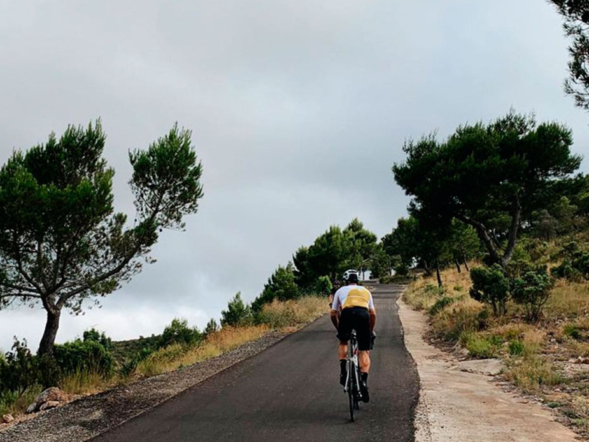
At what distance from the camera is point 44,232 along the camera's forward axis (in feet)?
69.3

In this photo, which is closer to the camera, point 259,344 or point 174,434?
point 174,434

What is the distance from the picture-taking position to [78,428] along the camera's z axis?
7.70 m

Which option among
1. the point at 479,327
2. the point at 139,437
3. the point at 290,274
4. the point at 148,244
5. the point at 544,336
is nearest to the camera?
the point at 139,437

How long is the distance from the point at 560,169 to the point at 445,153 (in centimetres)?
540

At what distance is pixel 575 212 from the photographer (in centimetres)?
5932

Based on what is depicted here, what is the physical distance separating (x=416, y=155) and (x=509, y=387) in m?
18.2

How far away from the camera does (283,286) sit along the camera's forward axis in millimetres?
48565

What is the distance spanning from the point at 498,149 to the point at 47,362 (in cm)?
2046

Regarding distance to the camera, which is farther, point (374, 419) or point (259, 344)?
point (259, 344)

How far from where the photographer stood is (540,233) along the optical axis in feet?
198

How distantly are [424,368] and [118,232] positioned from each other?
1561cm

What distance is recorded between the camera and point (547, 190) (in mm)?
24947

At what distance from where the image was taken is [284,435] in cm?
674

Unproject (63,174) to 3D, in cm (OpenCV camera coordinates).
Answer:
(-1011, -202, 2373)

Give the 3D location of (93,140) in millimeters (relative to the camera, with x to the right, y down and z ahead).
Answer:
(-9081, -3653, 24495)

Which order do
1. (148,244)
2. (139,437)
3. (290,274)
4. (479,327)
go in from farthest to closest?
(290,274), (148,244), (479,327), (139,437)

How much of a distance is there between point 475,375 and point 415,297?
30653 mm

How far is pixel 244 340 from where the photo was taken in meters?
21.4

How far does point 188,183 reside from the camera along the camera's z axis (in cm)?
2463

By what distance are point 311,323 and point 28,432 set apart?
72.7ft

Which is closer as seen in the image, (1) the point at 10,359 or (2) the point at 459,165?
(1) the point at 10,359

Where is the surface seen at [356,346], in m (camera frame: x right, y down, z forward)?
(0.94, 1.88, 8.01)
